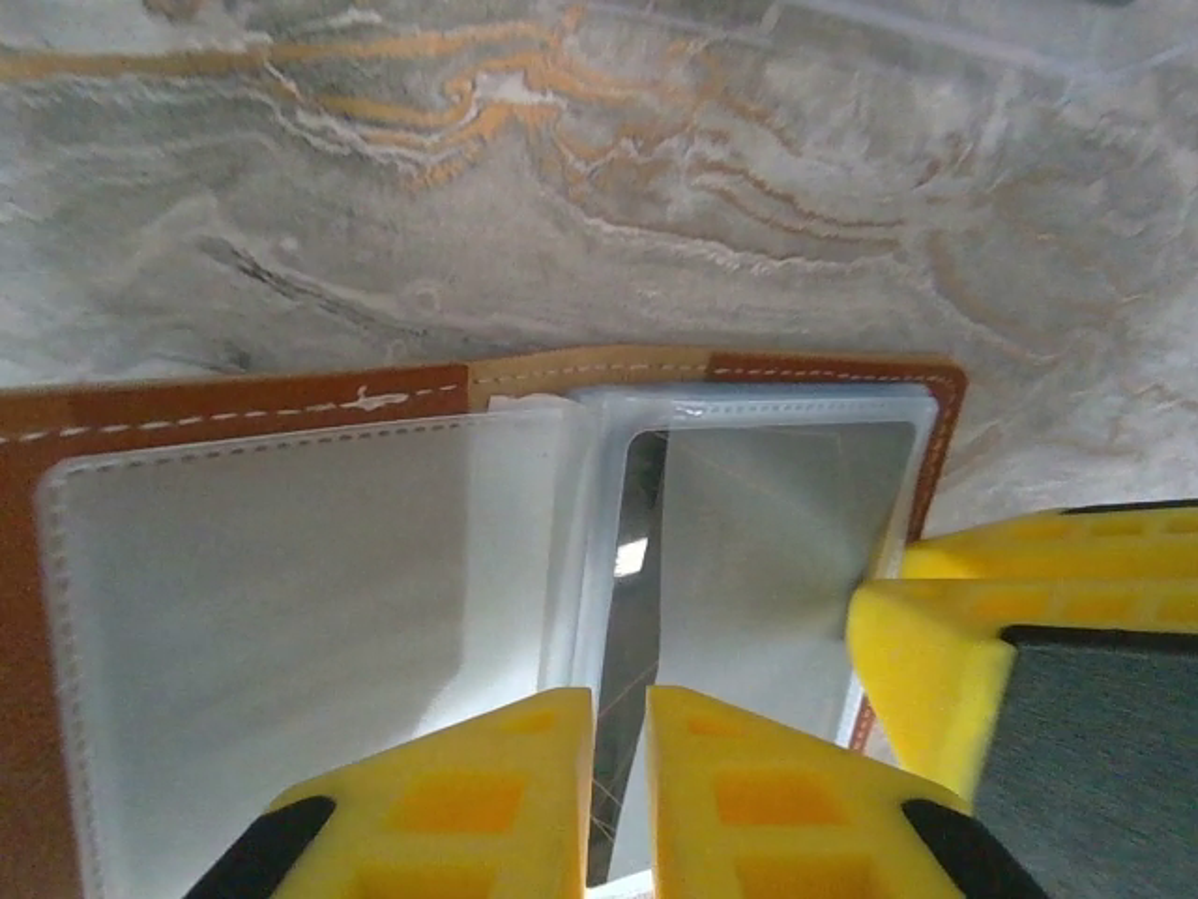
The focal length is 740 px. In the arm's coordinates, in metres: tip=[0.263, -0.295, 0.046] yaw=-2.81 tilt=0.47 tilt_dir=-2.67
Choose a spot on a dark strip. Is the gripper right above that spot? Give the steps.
Dark strip: at (646, 618)
Spot straight below the gripper: (571, 660)
Offset right in the picture ≈ 0.012 m
Offset up in the picture ≈ 0.002 m
Picture right, in the arm's axes = (cos(yaw), sin(yaw)) = (cos(-2.81), sin(-2.81)) = (-0.946, -0.326)
Picture up, in the arm's axes = (-sin(yaw), cos(yaw)) = (0.326, -0.946)
Move = offset right × picture right + offset up × picture up = 0.012 × (-0.946, -0.326) + 0.002 × (0.326, -0.946) = (-0.011, -0.006) m
New position = tip + move = (0.263, -0.295) + (-0.011, -0.006) = (0.252, -0.301) m
Length of the move = √((-0.011)² + (-0.006)²) = 0.013 m
Lined up (within 0.02 m)? 0.013 < 0.02, so yes
